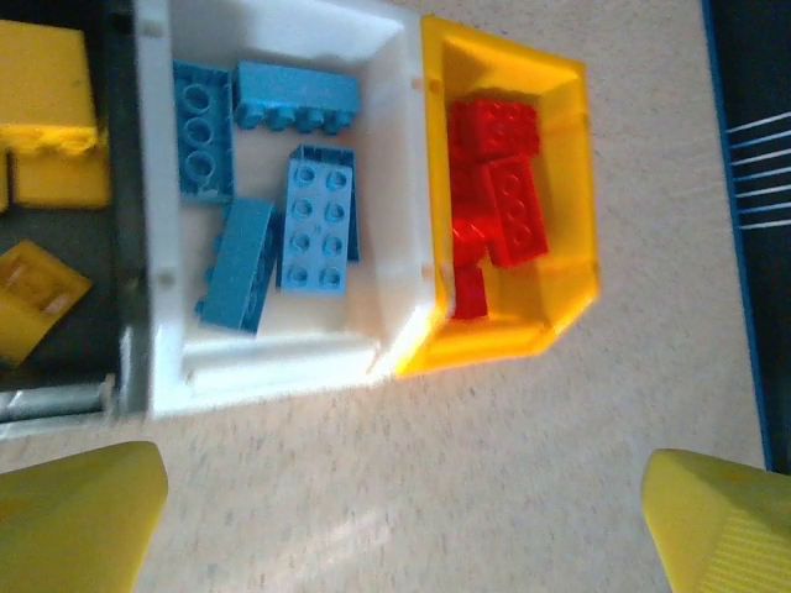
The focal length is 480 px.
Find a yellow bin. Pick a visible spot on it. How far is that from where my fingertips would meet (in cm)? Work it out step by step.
Where the fingertips would meet: pixel (401, 472), depth ≈ 9.3 cm
Yellow bin: pixel (571, 185), depth ≈ 29.3 cm
Forward = object depth − fingertip depth = 29.3 − 9.3 = 20.0 cm
Right of the fingertips ≈ 10.7 cm
Down from the fingertips ≈ -10.2 cm
Distance = √(forward² + right² + down²) = √(20.0² + 10.7² + (-10.2)²) = 24.9 cm
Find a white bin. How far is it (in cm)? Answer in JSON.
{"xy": [278, 372], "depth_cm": 22.7}
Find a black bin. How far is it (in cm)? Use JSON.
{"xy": [87, 241], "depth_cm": 21.9}
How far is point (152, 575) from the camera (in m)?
0.23
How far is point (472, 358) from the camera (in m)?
0.29
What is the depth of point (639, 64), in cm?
44.4
